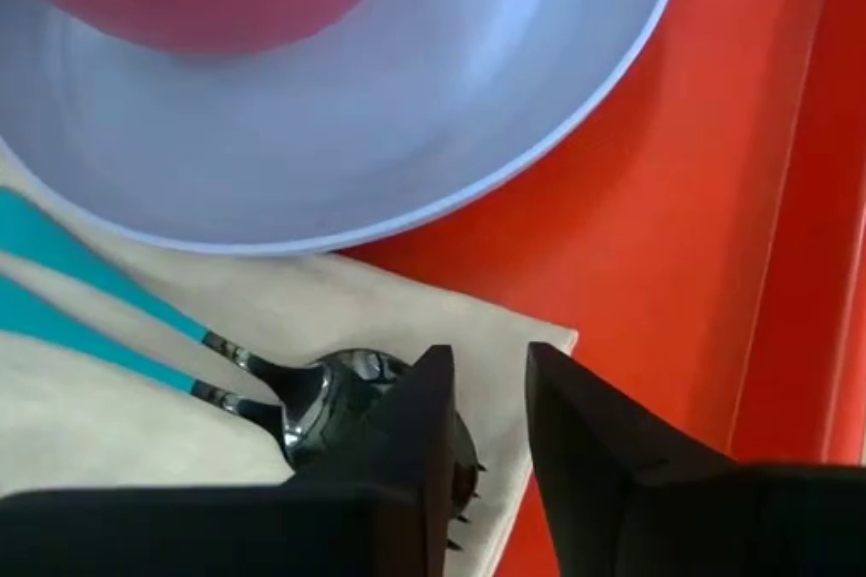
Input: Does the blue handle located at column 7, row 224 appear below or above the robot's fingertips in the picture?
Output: The blue handle located at column 7, row 224 appears above the robot's fingertips in the picture.
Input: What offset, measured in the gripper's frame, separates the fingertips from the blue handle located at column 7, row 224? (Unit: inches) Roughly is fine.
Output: The move is 6 in to the left, 0 in up and 4 in forward.
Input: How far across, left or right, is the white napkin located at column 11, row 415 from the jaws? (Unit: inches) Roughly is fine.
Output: That's 6 in to the left.
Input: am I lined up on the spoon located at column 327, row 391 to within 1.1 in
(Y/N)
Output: N
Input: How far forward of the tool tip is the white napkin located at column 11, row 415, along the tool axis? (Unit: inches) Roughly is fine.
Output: It's 2 in.
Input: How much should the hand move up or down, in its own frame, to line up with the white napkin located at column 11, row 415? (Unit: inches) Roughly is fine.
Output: Estimate: 2 in down.
